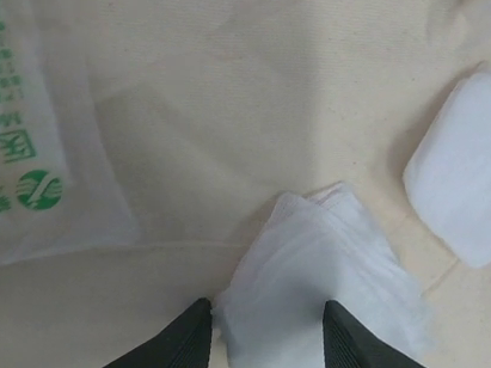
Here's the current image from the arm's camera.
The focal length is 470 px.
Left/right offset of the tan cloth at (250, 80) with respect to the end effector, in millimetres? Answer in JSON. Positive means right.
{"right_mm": -4}

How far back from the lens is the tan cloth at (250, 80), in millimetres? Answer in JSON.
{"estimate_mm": 122}

